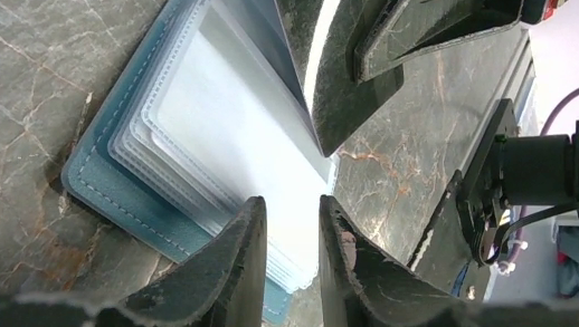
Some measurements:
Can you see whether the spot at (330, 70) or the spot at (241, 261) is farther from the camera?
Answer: I'd go with the spot at (330, 70).
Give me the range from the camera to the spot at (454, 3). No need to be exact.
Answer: 194 mm, roughly.
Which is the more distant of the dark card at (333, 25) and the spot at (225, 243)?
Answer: Probably the dark card at (333, 25).
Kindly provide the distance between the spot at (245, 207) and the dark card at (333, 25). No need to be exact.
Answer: 72 mm or so.
